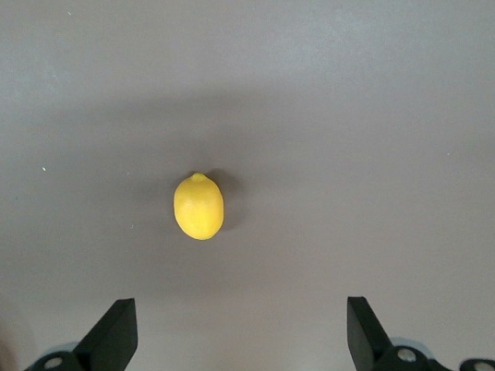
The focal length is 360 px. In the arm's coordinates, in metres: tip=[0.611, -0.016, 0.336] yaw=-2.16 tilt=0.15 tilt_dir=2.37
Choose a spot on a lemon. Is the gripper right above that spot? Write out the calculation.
Lemon: at (199, 204)
Where the gripper would land: (261, 151)
Gap right in the picture ≈ -0.078 m
Gap up in the picture ≈ -0.054 m
Picture right, in the arm's axes = (cos(yaw), sin(yaw)) = (cos(-2.16), sin(-2.16)) = (-0.556, -0.831)
Picture up, in the arm's axes = (-sin(yaw), cos(yaw)) = (0.831, -0.556)
Move = gap right × picture right + gap up × picture up = -0.078 × (-0.556, -0.831) + (-0.054) × (0.831, -0.556) = (-0.002, 0.095) m
Target = tip + move = (0.611, -0.016) + (-0.002, 0.095) = (0.609, 0.079) m
Distance to move = √((-0.002)² + 0.095²) = 0.095 m
Lined up (within 0.02 m)? 0.095 ≥ 0.02, so no
